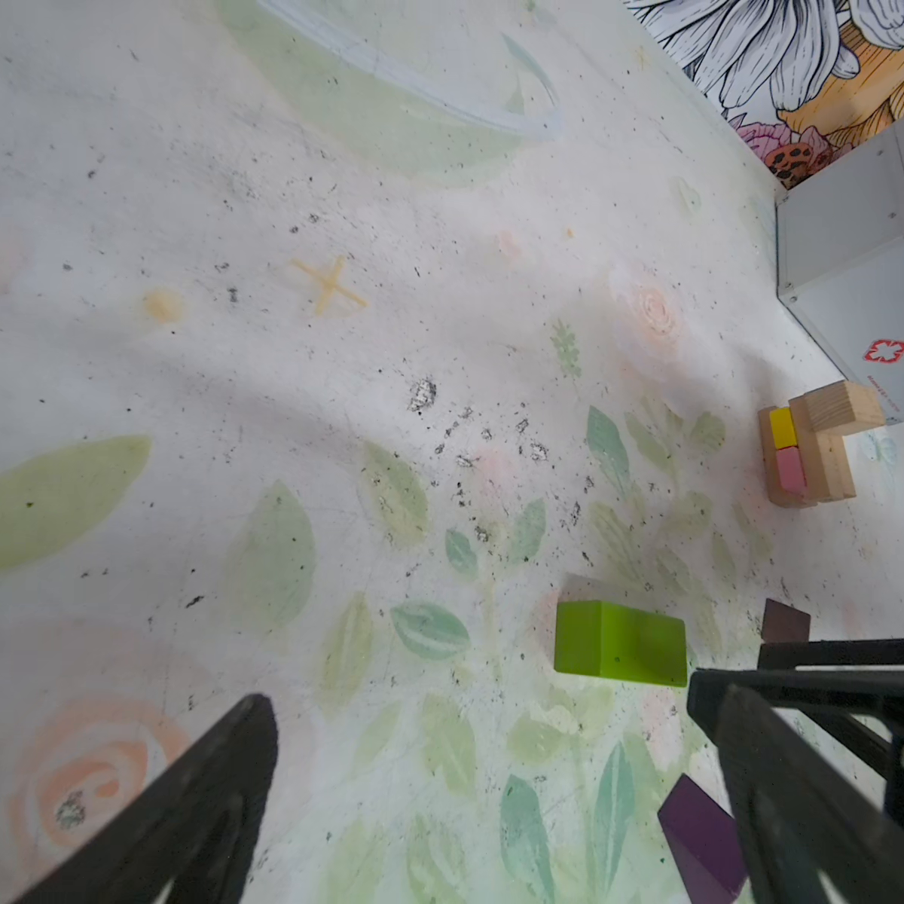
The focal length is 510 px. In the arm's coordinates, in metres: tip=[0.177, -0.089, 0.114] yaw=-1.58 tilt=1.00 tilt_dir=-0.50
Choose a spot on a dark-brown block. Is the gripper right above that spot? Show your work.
Dark-brown block: at (786, 621)
Spot straight below the gripper: (313, 692)
Offset right in the image ≈ 0.315 m
Offset up in the image ≈ 0.026 m
Image right, in the arm's axes = (cos(yaw), sin(yaw)) = (cos(-1.58), sin(-1.58)) = (-0.009, -1.000)
Image up, in the arm's axes = (-sin(yaw), cos(yaw)) = (1.000, -0.009)
Move = offset right · image right + offset up · image up = 0.315 · (-0.009, -1.000) + 0.026 · (1.000, -0.009) = (0.023, -0.315) m
New position = tip + move = (0.177, -0.089) + (0.023, -0.315) = (0.200, -0.404) m
Distance to move = √(0.023² + (-0.315)²) = 0.316 m
Lined up (within 0.02 m)? 0.316 ≥ 0.02, so no
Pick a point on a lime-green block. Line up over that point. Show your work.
Lime-green block: at (617, 645)
Spot straight below the gripper: (313, 692)
Offset right in the image ≈ 0.122 m
Offset up in the image ≈ 0.013 m
Image right, in the arm's axes = (cos(yaw), sin(yaw)) = (cos(-1.58), sin(-1.58)) = (-0.009, -1.000)
Image up, in the arm's axes = (-sin(yaw), cos(yaw)) = (1.000, -0.009)
Move = offset right · image right + offset up · image up = 0.122 · (-0.009, -1.000) + 0.013 · (1.000, -0.009) = (0.012, -0.122) m
New position = tip + move = (0.177, -0.089) + (0.012, -0.122) = (0.189, -0.211) m
Distance to move = √(0.012² + (-0.122)²) = 0.123 m
Lined up before the move (within 0.02 m)? 0.123 ≥ 0.02, so no
